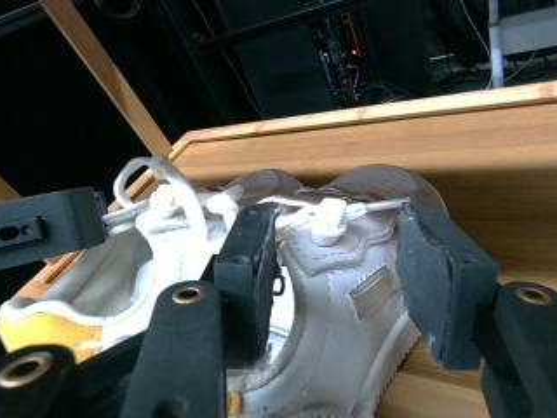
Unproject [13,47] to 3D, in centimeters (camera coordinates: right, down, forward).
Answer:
(-67.4, -41.1, 100.6)

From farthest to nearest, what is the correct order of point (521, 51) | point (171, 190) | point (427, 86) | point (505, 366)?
point (427, 86), point (521, 51), point (171, 190), point (505, 366)

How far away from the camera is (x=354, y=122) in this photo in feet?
0.972

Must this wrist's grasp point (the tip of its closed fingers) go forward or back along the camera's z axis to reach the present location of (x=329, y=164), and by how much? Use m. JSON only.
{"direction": "forward", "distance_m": 0.157}

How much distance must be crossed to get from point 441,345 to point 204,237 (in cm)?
7.9

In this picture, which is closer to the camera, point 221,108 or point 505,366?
point 505,366

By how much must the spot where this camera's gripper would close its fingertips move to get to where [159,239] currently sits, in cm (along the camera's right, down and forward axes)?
(-5.9, 0.4, 2.6)

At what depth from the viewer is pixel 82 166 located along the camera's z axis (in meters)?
1.193

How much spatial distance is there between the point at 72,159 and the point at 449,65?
5.746 feet

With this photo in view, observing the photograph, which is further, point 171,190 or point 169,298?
point 171,190

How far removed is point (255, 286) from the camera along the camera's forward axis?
0.243 feet

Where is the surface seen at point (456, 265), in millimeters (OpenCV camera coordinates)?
(34, 11, 70)

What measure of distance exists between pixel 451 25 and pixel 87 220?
2.027m

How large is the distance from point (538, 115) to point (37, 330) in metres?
0.261

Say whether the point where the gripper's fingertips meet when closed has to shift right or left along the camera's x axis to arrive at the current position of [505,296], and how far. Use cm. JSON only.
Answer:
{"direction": "right", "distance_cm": 2.4}

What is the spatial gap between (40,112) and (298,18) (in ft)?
2.560

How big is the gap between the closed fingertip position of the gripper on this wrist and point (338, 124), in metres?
0.208

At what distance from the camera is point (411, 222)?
0.090 metres

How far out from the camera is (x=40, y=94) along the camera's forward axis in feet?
3.527

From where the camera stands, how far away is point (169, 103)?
1.586 metres

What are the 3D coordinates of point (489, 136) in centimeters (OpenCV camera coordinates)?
(12.8, -4.4, 22.0)

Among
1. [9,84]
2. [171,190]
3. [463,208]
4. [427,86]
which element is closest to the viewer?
[171,190]

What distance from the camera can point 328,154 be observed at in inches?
11.00

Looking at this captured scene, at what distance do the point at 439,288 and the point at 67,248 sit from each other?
0.112 metres

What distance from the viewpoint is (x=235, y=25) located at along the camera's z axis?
1405 mm

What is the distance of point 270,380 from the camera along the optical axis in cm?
8.1

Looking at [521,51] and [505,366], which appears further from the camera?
[521,51]
